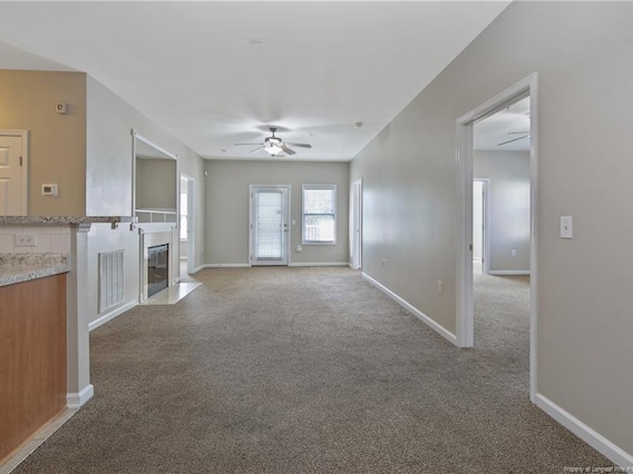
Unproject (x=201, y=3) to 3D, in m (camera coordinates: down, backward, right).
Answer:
(-1.54, -2.55, -0.76)

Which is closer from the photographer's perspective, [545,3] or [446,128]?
[545,3]

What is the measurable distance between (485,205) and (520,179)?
93cm

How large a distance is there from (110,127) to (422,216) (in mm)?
3581

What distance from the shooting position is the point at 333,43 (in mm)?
3075

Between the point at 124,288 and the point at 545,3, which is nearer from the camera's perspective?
the point at 545,3

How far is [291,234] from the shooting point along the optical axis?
925 cm

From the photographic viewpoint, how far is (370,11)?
8.49 feet

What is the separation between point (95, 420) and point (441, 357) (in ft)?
7.83

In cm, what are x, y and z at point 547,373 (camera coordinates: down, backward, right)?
(77, -213, 131)

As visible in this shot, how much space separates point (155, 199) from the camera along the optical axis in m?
6.68

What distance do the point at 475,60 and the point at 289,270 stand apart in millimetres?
6161

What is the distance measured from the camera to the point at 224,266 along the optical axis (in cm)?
915

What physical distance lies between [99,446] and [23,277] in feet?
2.93

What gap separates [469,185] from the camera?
126 inches

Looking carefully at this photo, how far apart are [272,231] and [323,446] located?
298 inches

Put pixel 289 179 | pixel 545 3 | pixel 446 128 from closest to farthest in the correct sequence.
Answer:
pixel 545 3, pixel 446 128, pixel 289 179

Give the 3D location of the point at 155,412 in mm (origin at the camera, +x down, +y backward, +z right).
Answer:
(999, -2213, -915)

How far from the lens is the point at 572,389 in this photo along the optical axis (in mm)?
1941

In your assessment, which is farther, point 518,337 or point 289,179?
point 289,179

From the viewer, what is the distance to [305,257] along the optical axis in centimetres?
928

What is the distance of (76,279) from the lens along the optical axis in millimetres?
2227

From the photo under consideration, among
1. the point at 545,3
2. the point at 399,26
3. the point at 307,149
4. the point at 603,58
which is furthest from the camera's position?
the point at 307,149
